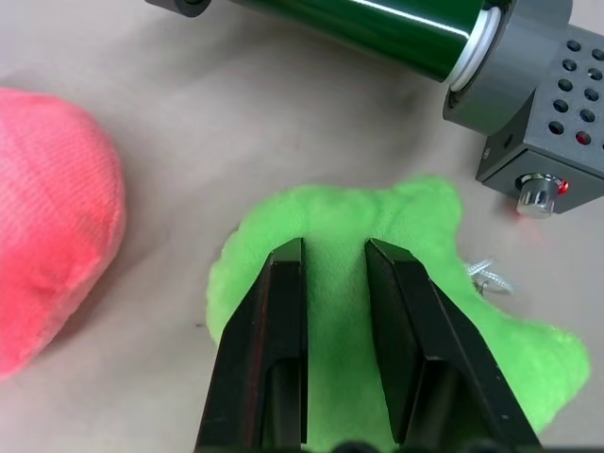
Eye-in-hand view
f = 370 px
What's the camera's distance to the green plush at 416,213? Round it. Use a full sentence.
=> In this image, the depth of the green plush at 416,213 is roughly 11 cm.
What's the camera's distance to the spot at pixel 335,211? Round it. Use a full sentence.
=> In this image, the depth of the spot at pixel 335,211 is roughly 11 cm.
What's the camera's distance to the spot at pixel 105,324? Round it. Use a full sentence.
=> In this image, the depth of the spot at pixel 105,324 is roughly 13 cm.
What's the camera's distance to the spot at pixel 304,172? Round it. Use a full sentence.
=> In this image, the depth of the spot at pixel 304,172 is roughly 15 cm.
